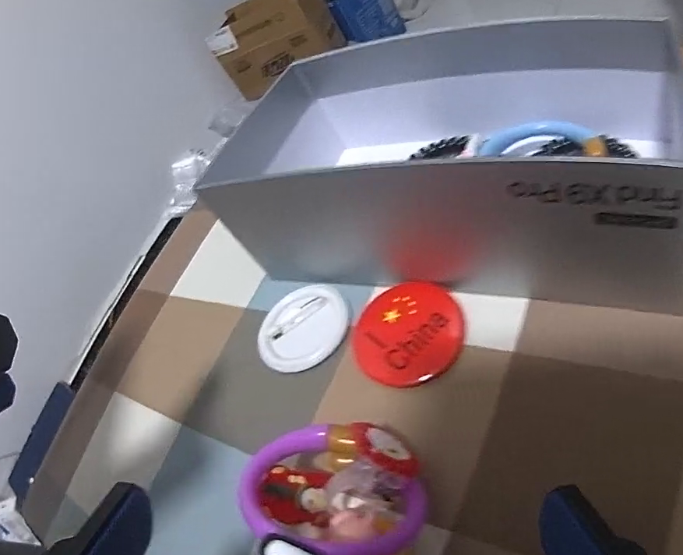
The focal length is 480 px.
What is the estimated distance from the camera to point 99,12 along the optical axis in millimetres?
869

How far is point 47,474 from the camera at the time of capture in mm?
223

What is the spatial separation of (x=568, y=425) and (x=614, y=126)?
0.450ft

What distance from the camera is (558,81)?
0.597ft

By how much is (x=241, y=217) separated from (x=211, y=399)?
79 millimetres

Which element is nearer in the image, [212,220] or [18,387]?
[212,220]

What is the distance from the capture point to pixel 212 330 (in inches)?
8.98

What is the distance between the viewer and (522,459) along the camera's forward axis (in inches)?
5.06

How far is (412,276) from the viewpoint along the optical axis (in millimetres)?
182

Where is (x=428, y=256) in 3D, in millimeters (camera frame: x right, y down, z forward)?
(31, -8, 167)

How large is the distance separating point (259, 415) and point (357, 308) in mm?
59

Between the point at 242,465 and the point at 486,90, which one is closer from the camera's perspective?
the point at 242,465

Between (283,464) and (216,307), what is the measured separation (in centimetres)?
11.2

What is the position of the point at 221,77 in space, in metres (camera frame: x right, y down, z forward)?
(-0.313, -0.536, 1.169)

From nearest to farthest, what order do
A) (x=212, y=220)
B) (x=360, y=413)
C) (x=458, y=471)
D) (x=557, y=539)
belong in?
(x=557, y=539) → (x=458, y=471) → (x=360, y=413) → (x=212, y=220)

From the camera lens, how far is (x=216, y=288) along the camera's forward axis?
9.72 inches

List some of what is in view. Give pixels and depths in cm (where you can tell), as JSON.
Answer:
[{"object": "white pin badge", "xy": [303, 329], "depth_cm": 19.8}, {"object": "blue ring", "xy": [552, 128]}, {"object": "grey open box", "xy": [375, 230], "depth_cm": 16.7}, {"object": "purple bangle", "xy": [332, 499]}]

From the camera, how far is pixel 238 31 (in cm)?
101.3
